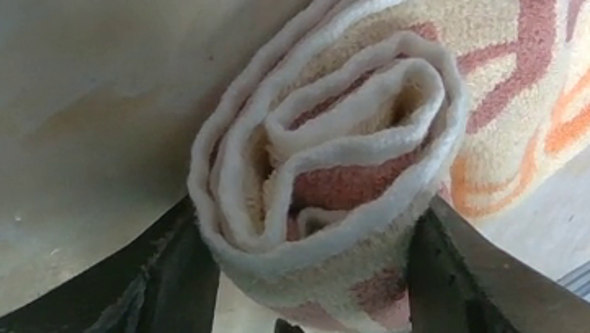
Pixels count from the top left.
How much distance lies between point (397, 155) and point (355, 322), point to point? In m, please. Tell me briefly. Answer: ~0.039 m
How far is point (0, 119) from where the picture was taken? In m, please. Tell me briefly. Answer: Depth: 0.103 m.
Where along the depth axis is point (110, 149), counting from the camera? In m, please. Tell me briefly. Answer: Its depth is about 0.123 m.
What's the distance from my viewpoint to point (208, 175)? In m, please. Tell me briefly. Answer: The depth is 0.128 m.
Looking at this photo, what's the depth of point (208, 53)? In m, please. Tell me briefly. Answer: Estimated at 0.124 m.
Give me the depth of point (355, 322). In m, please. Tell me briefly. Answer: Point (355, 322) sits about 0.143 m away.
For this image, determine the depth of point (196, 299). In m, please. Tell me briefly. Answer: I'd estimate 0.123 m.
